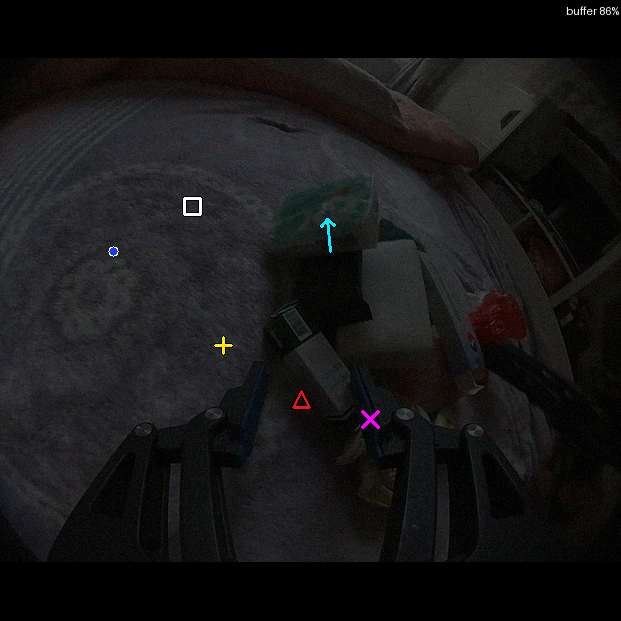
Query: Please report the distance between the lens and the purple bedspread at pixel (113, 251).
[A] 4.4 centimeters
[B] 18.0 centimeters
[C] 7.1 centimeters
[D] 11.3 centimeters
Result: [D]
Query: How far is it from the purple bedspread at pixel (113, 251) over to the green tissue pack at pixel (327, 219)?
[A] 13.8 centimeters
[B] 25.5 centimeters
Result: [A]
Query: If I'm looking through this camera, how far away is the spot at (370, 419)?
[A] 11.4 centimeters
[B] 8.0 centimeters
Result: [B]
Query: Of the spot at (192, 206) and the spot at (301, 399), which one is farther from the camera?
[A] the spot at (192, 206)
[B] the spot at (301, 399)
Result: [A]
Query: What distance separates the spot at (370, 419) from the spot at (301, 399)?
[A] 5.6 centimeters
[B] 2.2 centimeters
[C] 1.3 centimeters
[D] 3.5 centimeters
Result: [A]
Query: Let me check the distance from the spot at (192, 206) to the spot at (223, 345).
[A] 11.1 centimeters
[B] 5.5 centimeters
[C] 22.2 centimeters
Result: [A]
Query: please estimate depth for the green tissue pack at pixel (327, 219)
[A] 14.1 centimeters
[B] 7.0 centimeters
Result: [A]
